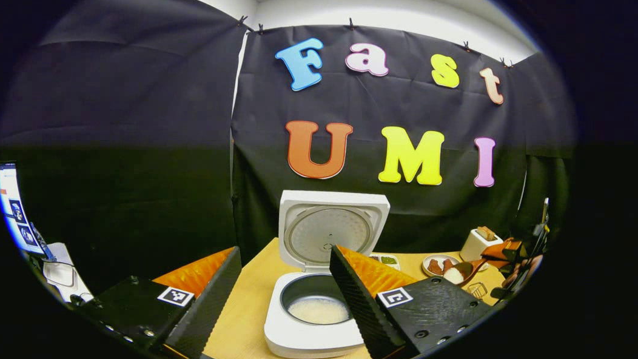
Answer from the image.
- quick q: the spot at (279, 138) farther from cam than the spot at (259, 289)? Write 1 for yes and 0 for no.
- 1
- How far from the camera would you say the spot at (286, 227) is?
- 378 millimetres.
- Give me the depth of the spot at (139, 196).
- 477 millimetres.
